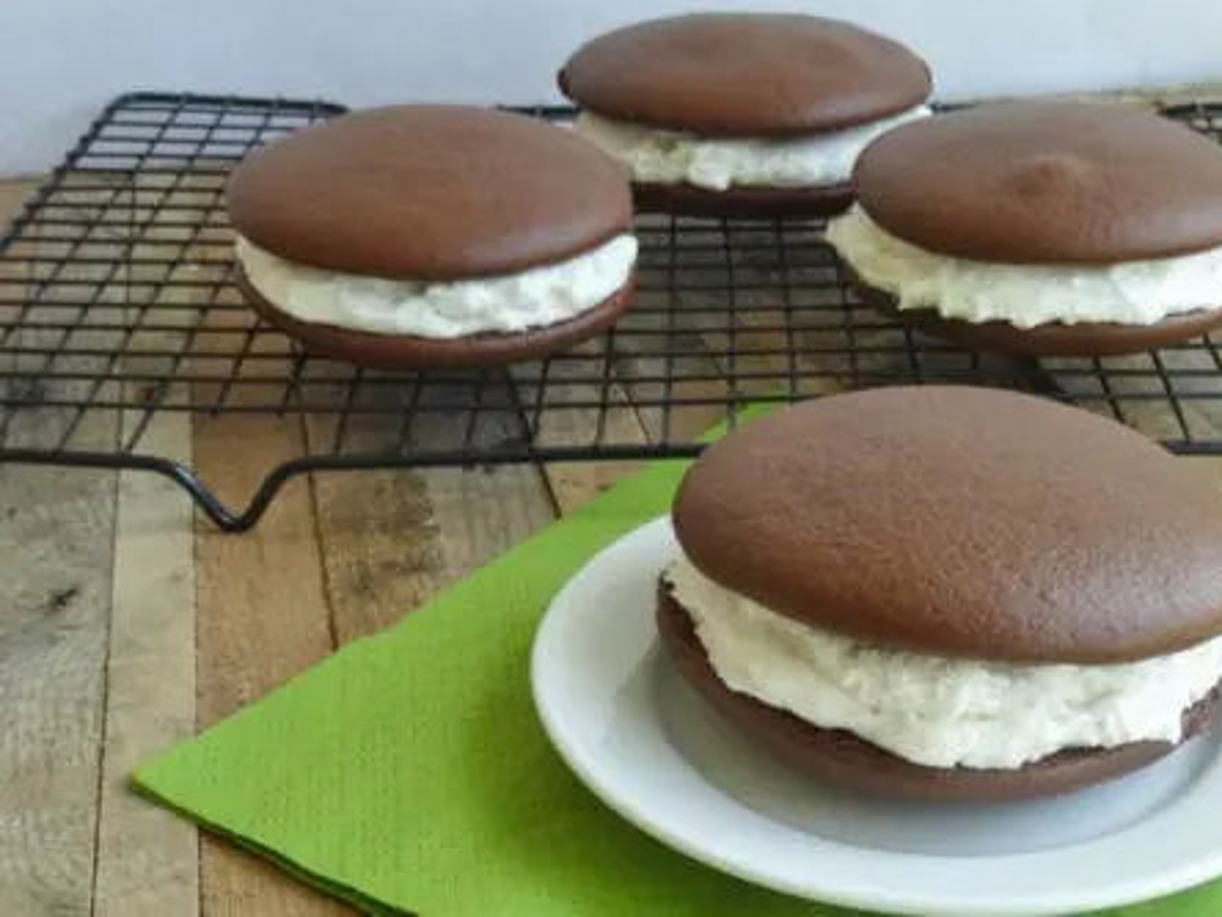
Q1. Could you estimate how far the white cream filling at 942,687 is from the camera, in cm? Just the number.
A1. 45.4

Q2. What depth would a depth sensor at the camera report for the chocolate cookie bottom at 882,764, in cm? Just the number.
A2. 45.8

Q3. The chocolate cookie bottom at 882,764 and the white cream filling at 942,687: distance, in cm? Just the number.
A3. 1.6

